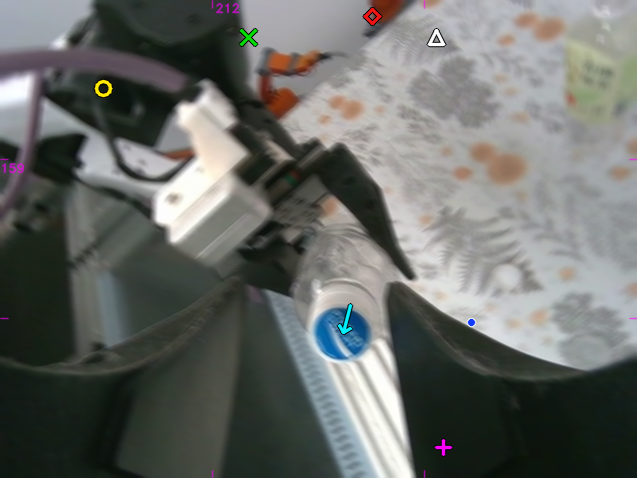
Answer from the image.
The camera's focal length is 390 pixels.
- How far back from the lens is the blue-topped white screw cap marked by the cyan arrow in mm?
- about 169 millimetres
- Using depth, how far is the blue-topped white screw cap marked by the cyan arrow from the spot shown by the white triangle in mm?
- about 628 millimetres
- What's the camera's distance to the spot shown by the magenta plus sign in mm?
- about 80 millimetres
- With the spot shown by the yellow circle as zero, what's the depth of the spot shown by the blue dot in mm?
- about 240 millimetres
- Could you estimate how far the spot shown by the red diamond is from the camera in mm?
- about 753 millimetres
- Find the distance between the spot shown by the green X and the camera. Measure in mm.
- about 679 millimetres
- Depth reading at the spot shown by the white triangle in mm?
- about 642 millimetres
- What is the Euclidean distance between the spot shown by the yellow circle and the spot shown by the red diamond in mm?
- about 665 millimetres
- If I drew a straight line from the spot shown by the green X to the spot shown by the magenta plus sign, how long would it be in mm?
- about 732 millimetres
